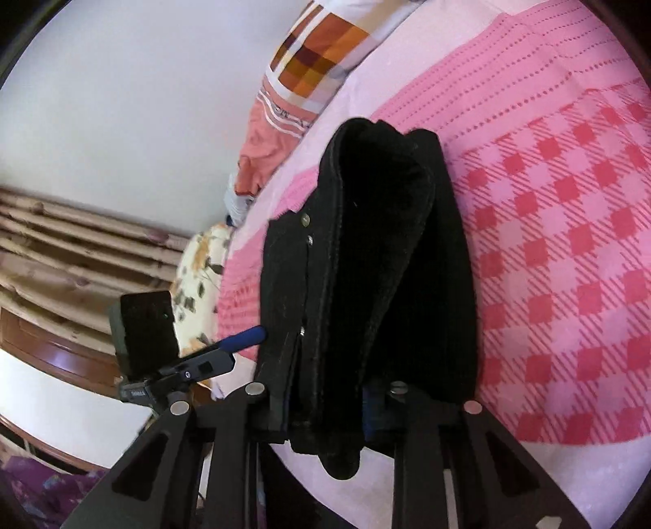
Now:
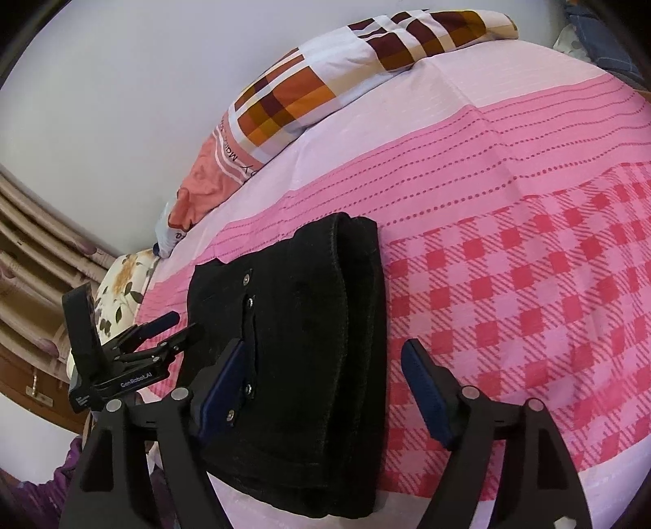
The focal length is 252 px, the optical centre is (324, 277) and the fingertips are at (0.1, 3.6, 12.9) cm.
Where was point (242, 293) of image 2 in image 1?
[304, 236]
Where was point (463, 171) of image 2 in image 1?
[518, 74]
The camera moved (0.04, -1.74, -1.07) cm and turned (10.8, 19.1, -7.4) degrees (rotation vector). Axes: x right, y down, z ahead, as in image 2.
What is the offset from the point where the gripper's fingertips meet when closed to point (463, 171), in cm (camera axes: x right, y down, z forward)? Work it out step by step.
Match in image 1: (518, 74)
Lens distortion: too large to triangulate
Depth ≈ 15.7 cm
Right of the camera ≈ 10.5 cm
Down from the camera ≈ -8.0 cm
Offset = (right, down, depth) − fingertips = (10.5, -8.0, 15.7) − (0.1, 3.6, 12.9) = (10.4, -11.6, 2.8) cm
Would the fingertips close on that exact spot? no
